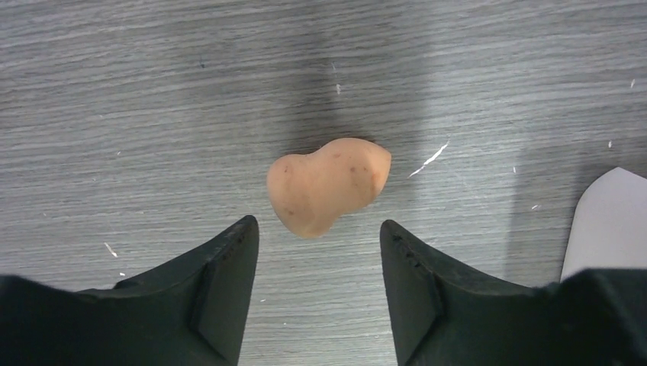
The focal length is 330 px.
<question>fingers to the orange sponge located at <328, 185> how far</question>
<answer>1.0 in.</answer>
